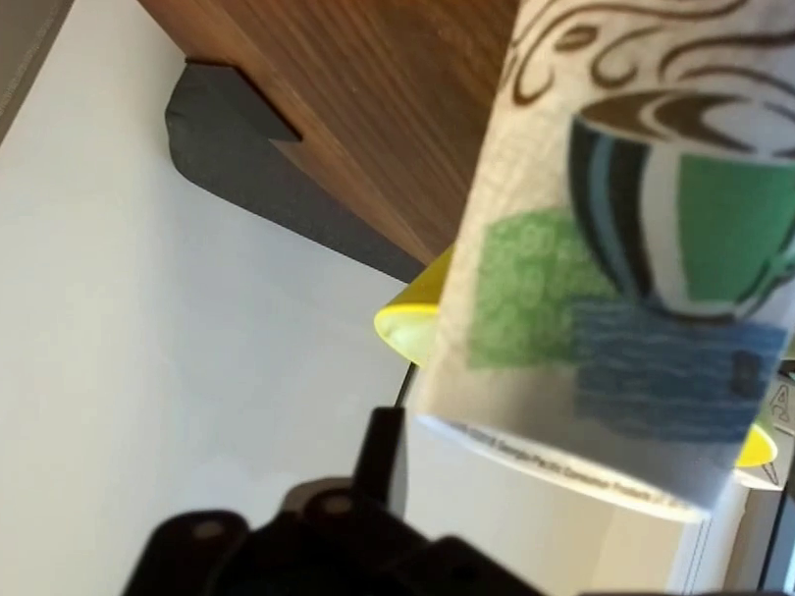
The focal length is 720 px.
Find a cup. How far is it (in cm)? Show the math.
Pixel: (700, 188)
Endpoints: (701, 92), (701, 318)
Span in the image = 318 - 92 = 226 px
True span ≈ 3.5 cm
Distance from the camera = focal length · true span / span in the image = 720 · 3.5 / 226 = 11.2 cm
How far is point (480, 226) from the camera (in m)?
0.13
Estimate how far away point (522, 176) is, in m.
0.12
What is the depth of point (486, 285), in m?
0.12
